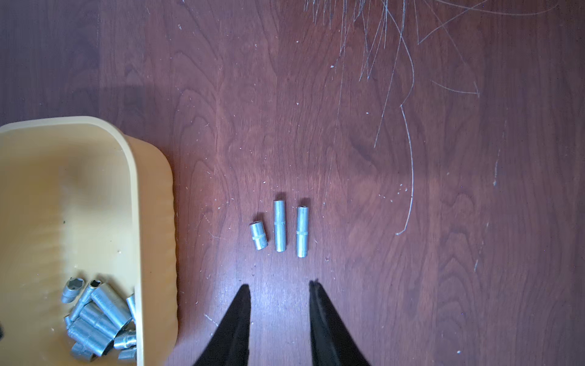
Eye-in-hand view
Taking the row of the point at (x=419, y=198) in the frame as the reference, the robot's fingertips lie below it.
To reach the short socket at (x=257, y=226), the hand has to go left.
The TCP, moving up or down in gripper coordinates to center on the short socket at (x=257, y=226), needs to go 0.04 m down.
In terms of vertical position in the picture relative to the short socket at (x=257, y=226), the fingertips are further down.
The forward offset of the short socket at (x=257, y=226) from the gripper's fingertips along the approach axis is 0.10 m.
